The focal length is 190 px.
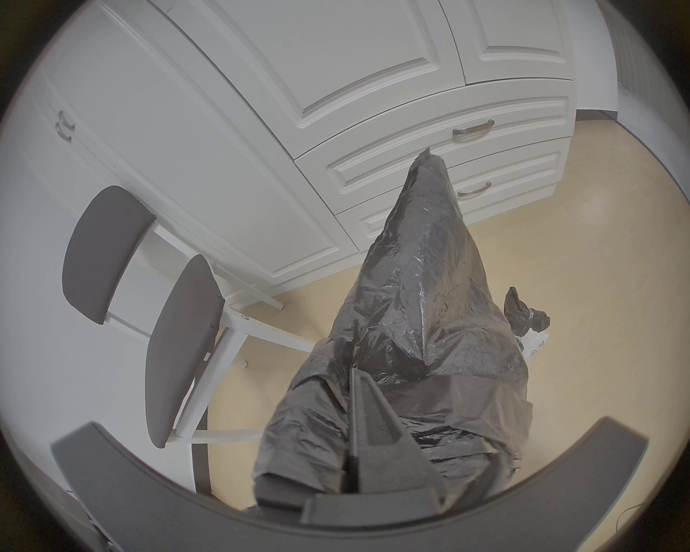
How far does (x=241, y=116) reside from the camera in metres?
0.258

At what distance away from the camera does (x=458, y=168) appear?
386 mm

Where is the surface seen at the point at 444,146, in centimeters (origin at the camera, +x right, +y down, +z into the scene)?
(22.8, -29.7, 34.1)

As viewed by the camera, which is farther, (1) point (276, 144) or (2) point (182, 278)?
(2) point (182, 278)

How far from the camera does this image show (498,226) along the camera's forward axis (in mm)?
512

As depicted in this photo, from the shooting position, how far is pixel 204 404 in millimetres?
260

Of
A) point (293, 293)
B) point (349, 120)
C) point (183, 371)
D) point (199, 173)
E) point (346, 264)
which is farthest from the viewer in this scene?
point (293, 293)

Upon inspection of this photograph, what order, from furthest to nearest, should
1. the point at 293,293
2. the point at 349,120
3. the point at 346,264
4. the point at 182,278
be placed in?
the point at 293,293 → the point at 346,264 → the point at 182,278 → the point at 349,120

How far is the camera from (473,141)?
0.321 meters

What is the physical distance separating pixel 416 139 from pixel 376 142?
89 mm

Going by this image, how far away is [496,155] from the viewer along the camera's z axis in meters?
0.344

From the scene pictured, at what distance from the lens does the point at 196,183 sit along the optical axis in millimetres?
350

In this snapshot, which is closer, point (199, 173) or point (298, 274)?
point (199, 173)

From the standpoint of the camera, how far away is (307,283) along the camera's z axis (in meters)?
0.786

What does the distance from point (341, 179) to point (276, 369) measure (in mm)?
694

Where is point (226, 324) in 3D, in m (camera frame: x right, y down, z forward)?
(-0.197, 0.079, 0.273)

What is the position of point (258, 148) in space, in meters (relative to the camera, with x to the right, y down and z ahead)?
(-0.181, -0.267, 0.321)

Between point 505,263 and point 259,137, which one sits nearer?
point 259,137

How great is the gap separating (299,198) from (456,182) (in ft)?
1.367

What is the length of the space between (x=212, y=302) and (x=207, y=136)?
0.338m

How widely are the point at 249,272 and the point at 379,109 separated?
65.9cm

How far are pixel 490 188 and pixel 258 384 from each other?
3.574 feet

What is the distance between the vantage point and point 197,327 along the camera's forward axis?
0.793 ft
